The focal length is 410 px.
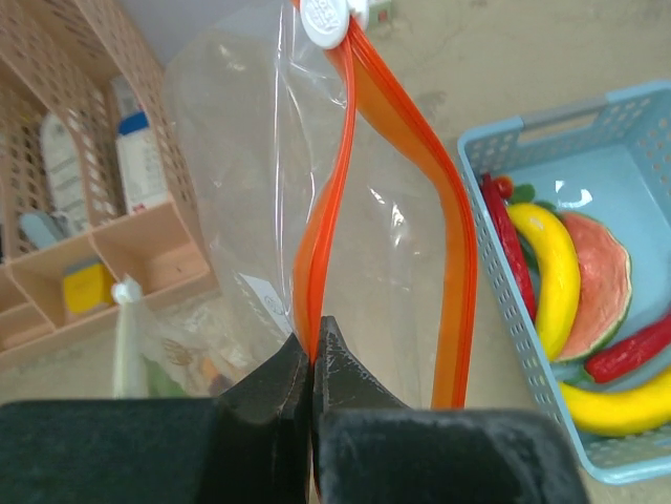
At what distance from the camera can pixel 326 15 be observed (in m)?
0.093

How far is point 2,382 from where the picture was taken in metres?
0.426

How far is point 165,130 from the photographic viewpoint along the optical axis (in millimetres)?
441

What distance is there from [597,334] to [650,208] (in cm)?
16.2

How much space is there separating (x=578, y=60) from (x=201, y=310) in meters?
0.521

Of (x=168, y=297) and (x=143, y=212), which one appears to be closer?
(x=143, y=212)

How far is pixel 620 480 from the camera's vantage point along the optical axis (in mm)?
271

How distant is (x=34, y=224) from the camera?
0.402 meters

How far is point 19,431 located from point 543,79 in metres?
0.564

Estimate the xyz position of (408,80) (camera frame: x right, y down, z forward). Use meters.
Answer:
(0.083, -0.214, 0.496)

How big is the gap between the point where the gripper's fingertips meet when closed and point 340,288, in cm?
27.0

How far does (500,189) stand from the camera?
415 mm

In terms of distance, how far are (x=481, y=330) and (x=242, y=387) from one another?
350 millimetres

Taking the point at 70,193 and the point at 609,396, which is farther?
the point at 70,193

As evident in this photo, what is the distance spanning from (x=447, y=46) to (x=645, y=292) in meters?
0.357

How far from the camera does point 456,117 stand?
47.2 cm

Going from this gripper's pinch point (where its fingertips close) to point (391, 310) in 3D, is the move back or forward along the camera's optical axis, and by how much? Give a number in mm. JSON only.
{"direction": "forward", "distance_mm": 259}

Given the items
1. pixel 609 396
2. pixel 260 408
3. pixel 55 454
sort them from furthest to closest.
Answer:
pixel 609 396 → pixel 260 408 → pixel 55 454

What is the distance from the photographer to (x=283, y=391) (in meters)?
0.080

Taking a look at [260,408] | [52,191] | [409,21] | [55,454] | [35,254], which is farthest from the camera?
[409,21]

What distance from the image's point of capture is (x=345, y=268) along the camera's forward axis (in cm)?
42.2

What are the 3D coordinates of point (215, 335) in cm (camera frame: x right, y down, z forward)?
(-12.9, 8.2, 41.9)

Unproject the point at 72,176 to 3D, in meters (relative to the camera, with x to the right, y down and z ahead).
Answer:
(-0.298, -0.087, 0.449)

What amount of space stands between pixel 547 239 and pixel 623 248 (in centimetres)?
6.5

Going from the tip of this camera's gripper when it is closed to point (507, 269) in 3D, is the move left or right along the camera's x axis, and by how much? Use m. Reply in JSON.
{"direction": "right", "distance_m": 0.142}

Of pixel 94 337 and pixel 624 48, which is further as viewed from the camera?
pixel 624 48

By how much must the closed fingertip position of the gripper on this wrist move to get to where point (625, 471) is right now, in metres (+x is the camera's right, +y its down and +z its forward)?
(0.200, 0.121, 0.124)
